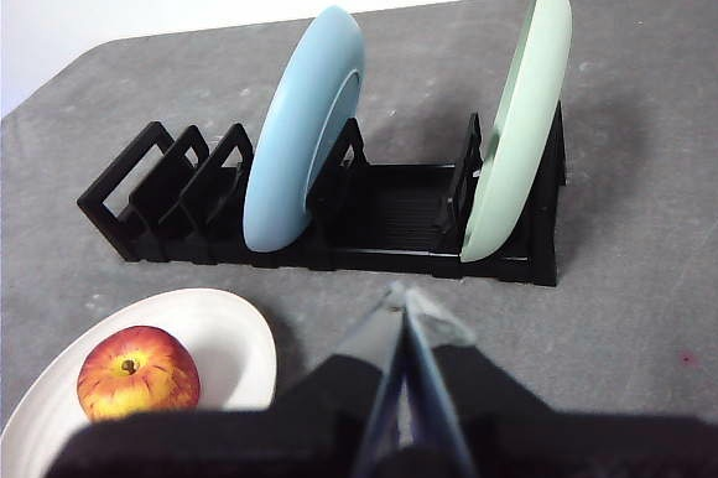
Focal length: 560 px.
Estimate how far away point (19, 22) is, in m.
1.011
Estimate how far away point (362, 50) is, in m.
0.434
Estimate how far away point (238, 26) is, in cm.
90.9
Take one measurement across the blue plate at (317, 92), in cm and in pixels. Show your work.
Physical size ≈ 18.1 cm
Edges: (253, 249), (351, 17)
Apparent size = √((351 − 253)² + (249 − 17)²) = 252 px
